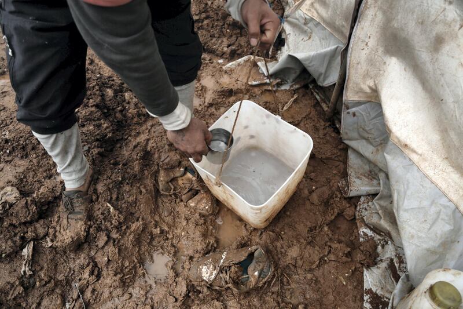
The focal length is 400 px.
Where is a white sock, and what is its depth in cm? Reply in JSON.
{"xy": [66, 155], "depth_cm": 116.1}
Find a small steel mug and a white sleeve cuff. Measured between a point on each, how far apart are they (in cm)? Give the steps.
Small steel mug: at (219, 146), depth ≈ 120.3 cm
White sleeve cuff: at (176, 118), depth ≈ 91.0 cm
Offset across the image ≈ 10.7 cm
Depth offset = 120.3 − 91.0 = 29.3 cm
Straight-line distance = √(offset across the image² + depth offset²) = √(10.7² + 29.3²) = 31.2 cm
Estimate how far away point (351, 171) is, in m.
1.34
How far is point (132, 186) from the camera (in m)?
1.34
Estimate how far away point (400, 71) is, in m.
1.08
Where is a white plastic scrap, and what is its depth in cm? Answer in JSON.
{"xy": [27, 259], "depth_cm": 116.7}
